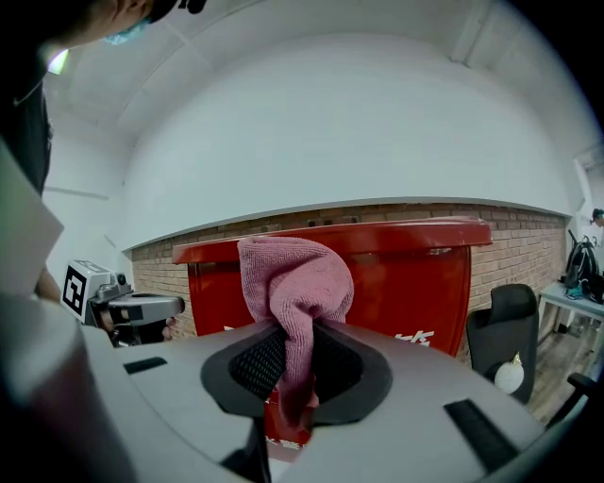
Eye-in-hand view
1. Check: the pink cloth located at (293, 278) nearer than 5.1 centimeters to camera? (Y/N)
N
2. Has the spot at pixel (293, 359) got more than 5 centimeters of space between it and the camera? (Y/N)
Y
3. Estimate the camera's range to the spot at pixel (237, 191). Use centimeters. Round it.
Around 59 centimeters
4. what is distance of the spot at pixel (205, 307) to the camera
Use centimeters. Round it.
Around 15 centimeters
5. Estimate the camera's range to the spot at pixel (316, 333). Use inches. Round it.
Around 3 inches
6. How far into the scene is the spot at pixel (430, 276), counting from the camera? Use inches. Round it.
Around 4 inches
